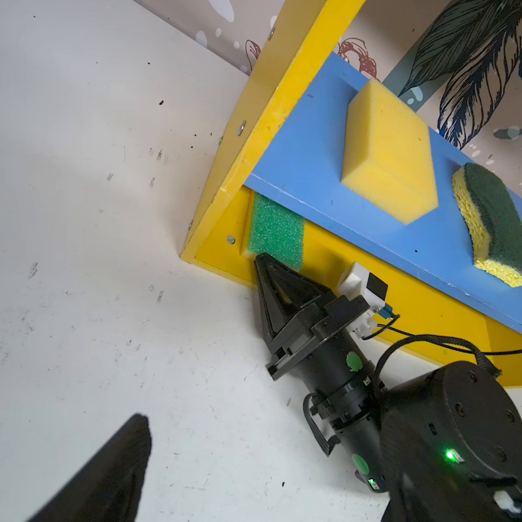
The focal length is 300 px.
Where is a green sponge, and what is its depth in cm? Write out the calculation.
Location: (503, 256)
Endpoints: (475, 164), (511, 286)
Span in pixels = √((511 − 475)² + (286 − 164)²) = 127 px
Actual span ≈ 12.2 cm
Distance = focal length × actual span ÷ span in pixels = 300 × 12.2 ÷ 127 = 28.8 cm
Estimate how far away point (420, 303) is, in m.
0.429
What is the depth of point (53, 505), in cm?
6.1
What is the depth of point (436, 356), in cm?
40.5
